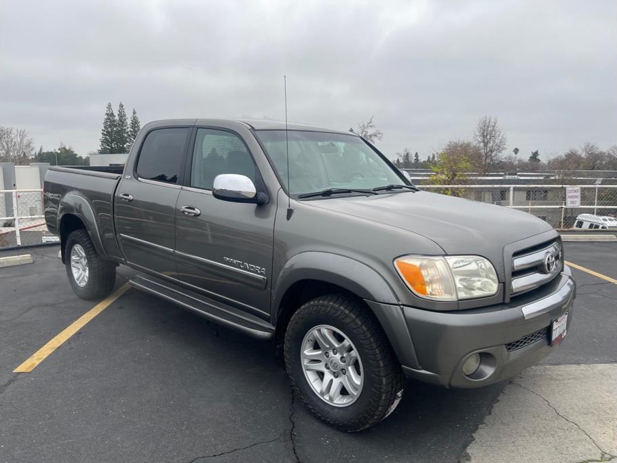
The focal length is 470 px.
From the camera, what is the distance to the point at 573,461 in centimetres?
259

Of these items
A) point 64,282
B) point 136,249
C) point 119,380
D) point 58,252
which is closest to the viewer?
point 119,380

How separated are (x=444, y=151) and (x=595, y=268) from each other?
6.89m

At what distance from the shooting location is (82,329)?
4.66 m

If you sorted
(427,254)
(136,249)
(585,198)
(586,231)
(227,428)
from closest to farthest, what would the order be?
1. (427,254)
2. (227,428)
3. (136,249)
4. (586,231)
5. (585,198)

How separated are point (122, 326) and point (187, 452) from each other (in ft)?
7.81

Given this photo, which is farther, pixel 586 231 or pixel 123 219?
pixel 586 231

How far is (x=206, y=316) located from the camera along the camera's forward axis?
12.0 ft

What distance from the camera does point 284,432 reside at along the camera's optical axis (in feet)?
9.53

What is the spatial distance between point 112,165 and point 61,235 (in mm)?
1440

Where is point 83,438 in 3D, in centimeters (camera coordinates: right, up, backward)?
(-135, -125, -282)

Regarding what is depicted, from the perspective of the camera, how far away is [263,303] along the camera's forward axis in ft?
10.9

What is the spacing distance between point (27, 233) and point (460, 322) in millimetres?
26953

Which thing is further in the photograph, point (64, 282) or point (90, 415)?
point (64, 282)

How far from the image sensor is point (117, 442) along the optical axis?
2.78 m

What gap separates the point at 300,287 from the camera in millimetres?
3090

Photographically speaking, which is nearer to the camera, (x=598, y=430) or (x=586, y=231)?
(x=598, y=430)

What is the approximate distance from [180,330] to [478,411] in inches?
111

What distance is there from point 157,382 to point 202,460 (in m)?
1.08

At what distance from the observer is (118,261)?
486cm

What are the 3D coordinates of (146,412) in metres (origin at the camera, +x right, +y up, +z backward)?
(-1.08, -1.21, -3.12)

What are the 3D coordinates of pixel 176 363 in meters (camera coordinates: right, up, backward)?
(-1.09, -1.09, -3.87)

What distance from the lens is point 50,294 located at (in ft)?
19.5
